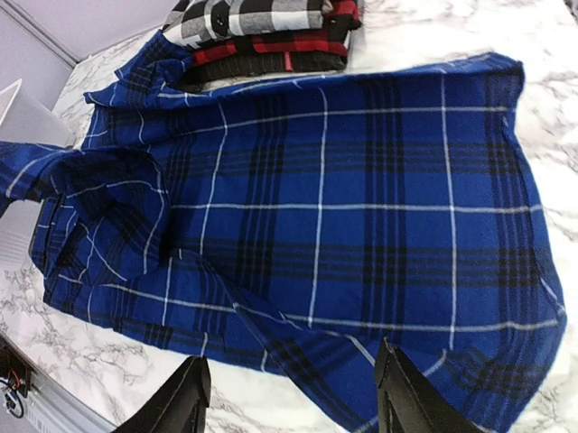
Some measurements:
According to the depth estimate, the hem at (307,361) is 18.6 cm from the camera.
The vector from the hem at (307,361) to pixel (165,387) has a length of 13.5 cm.
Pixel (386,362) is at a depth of 8.3 cm.
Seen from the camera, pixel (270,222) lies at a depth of 31.0 cm.
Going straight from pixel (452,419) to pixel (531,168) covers 29.6 cm.
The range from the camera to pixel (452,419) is 5.2 cm.
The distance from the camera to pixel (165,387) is 7.0 cm.
